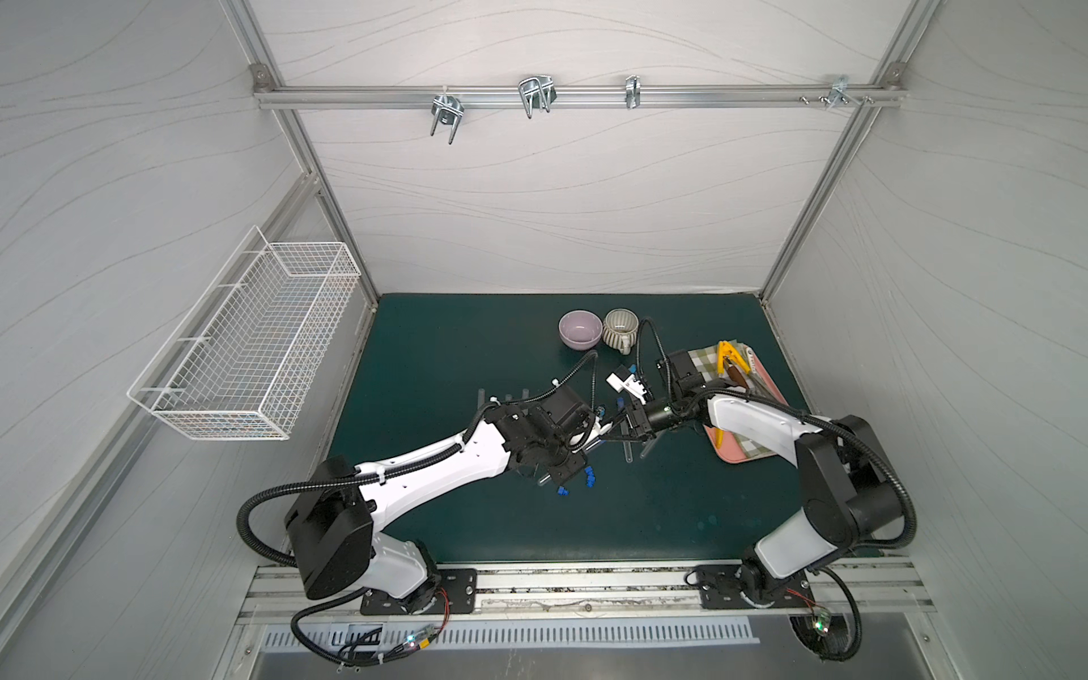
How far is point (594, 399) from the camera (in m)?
0.702
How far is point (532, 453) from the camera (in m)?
0.567
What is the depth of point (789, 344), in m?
1.183
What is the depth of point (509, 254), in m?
1.166
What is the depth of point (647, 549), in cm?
80.5
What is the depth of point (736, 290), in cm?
126.9
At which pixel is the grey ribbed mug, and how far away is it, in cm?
(621, 326), 107.0 cm
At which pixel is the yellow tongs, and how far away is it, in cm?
(724, 349), 106.6 cm
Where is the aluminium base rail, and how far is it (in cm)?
(522, 594), 76.0 cm
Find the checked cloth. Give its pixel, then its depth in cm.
(707, 357), 108.3 cm
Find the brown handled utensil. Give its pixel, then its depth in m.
(736, 376), 1.039 m
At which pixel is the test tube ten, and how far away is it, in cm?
(648, 443), 92.7 cm
